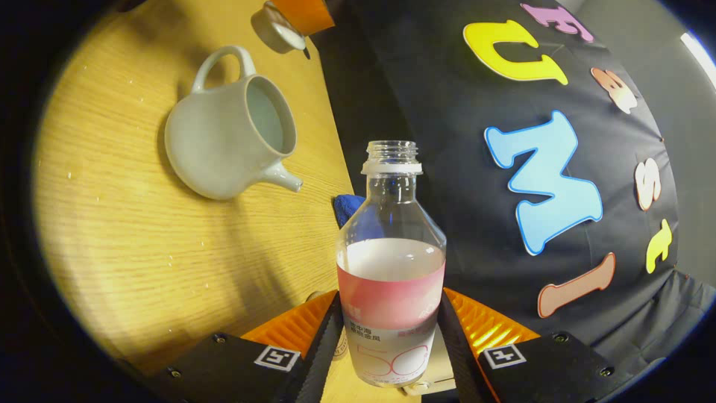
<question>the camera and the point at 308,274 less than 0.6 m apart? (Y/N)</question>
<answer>Y</answer>
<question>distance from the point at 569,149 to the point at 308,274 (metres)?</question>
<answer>0.653 m</answer>
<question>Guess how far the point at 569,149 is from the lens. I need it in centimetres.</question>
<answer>41.4 cm</answer>
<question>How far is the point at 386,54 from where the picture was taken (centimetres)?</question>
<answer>54.1 cm</answer>
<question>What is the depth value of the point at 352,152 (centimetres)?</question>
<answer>56.2 cm</answer>
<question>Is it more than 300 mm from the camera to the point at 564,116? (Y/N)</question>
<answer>Y</answer>
